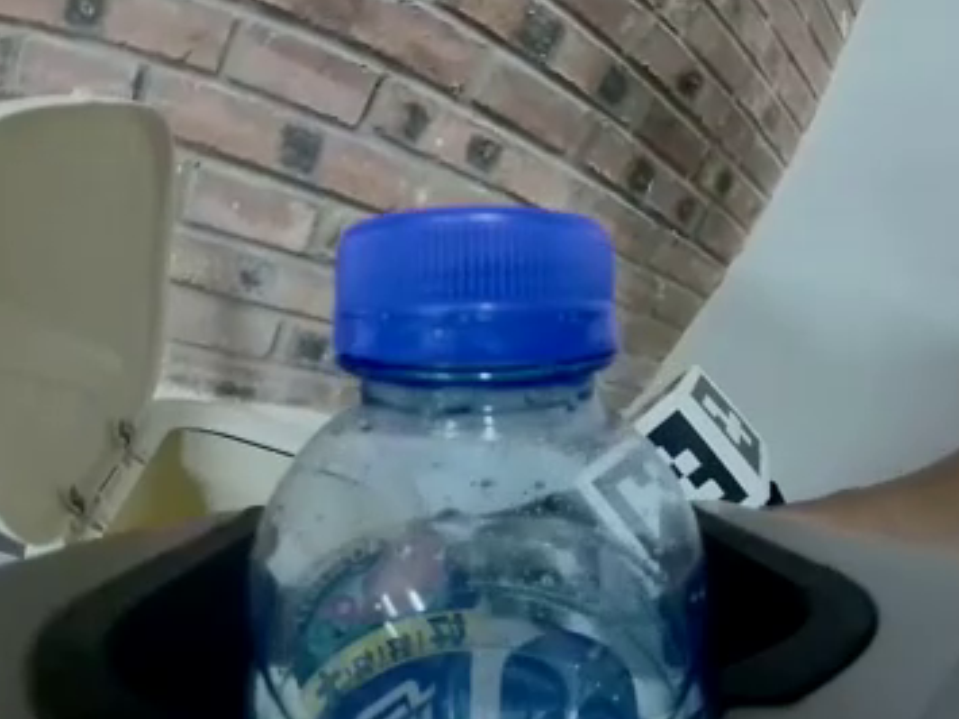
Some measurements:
camera depth of the bottle ... 68 millimeters
width of the lid at <484, 290> in scene ... 31 millimeters
the lid at <484, 290> size along longest axis ... 59 millimeters
true distance the lid at <484, 290> to the bottle at <479, 563> ... 51 millimeters
